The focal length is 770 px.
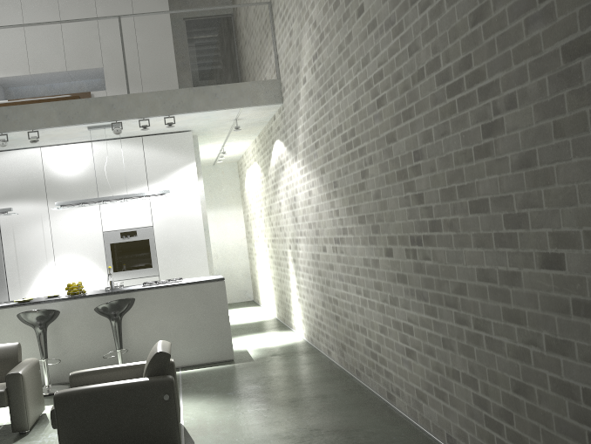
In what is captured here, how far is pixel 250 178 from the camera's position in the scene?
14.3 meters

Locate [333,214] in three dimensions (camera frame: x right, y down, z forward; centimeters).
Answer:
(36, -7, 739)

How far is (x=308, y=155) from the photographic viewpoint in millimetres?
8328

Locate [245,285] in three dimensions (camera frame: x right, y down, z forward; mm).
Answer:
(-1085, 1376, 16627)

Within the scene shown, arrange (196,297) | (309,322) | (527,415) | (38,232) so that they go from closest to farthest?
(527,415) < (196,297) < (309,322) < (38,232)

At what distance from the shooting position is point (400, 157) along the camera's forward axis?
5.09m

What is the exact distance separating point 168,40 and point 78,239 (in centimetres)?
414

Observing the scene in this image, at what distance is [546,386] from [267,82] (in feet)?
22.1

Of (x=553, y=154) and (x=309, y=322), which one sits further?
(x=309, y=322)

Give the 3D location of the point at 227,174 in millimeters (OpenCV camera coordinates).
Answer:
(-1477, -1030, 16622)

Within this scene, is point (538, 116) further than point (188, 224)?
No

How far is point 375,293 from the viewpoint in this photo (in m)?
6.16

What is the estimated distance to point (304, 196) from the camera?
884 cm

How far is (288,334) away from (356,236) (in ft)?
14.4

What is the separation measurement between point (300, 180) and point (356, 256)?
2503 millimetres

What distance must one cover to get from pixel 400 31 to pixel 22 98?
10144mm

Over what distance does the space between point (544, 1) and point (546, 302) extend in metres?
1.22

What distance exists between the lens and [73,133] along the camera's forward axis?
984cm

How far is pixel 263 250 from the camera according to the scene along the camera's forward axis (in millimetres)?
13620

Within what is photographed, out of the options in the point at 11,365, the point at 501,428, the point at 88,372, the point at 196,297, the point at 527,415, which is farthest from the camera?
the point at 196,297

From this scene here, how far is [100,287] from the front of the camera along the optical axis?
418 inches

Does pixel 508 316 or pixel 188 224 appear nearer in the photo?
pixel 508 316

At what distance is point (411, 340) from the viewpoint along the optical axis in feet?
17.4
